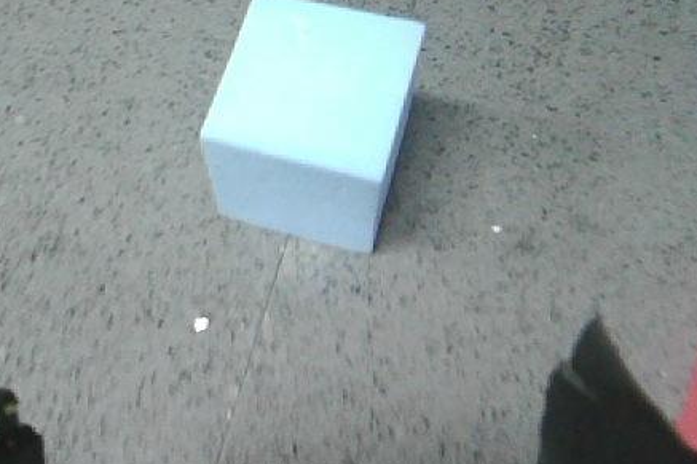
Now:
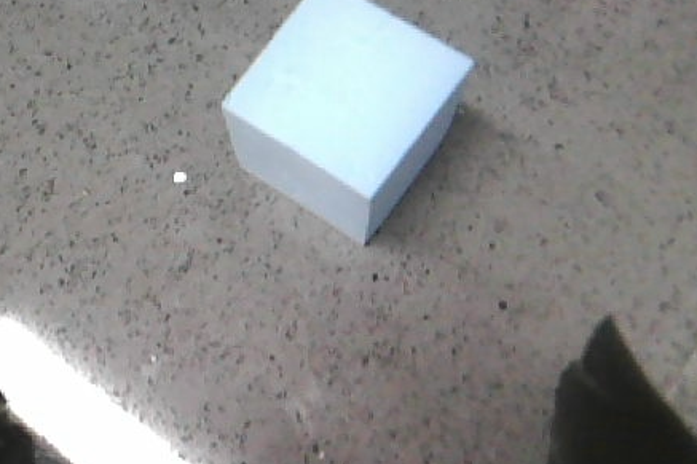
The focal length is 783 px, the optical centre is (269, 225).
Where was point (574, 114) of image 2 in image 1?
[170, 1]
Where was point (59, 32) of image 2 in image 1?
out of view
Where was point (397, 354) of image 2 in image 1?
[61, 238]
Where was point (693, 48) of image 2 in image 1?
out of view
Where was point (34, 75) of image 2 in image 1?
out of view
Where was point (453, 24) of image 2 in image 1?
out of view
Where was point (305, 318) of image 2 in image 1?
out of view
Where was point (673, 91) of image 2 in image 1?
out of view
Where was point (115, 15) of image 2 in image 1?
out of view
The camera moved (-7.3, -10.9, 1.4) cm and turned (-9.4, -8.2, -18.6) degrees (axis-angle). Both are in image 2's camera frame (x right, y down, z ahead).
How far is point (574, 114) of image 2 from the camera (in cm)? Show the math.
Match in image 1: (170, 1)
Lens distortion: small
With the camera's turn undone = (170, 1) rotated by (9.4, 8.2, 18.6) degrees = (381, -147)
Shift in y = -147 - 114 = -261 px
Pixels from centre = -147 - 225 = -372 px
Depth = (focal length * move down - pixels from centre * move ahead) / shift = (783 * (-10.9) - (-372) * 1.4) / (-261) = (-8534.7 - (-520.8)) / (-261) = -8013.9 / (-261) = 30.7 cm
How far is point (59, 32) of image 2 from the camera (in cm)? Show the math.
Match in image 1: out of view, so can't triangulate
Depth ~ 33.5 cm
